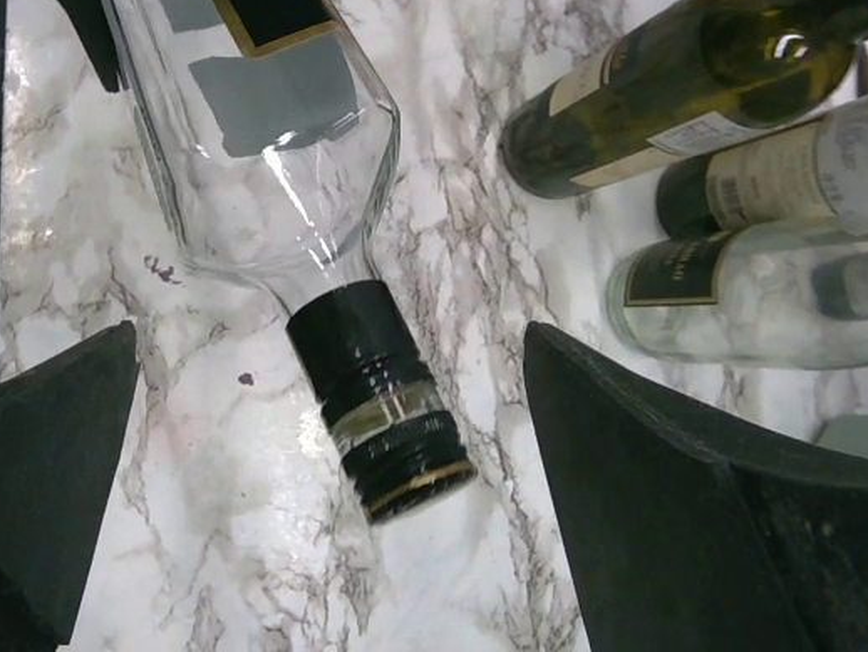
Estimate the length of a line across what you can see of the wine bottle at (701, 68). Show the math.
Physical size ≈ 7.0 cm
Edges: (671, 7), (738, 142)
Size in the image = √((738 - 671)² + (142 - 7)²) = 151 px
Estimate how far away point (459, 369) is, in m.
0.433
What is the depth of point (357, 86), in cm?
17.8
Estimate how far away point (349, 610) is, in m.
0.398
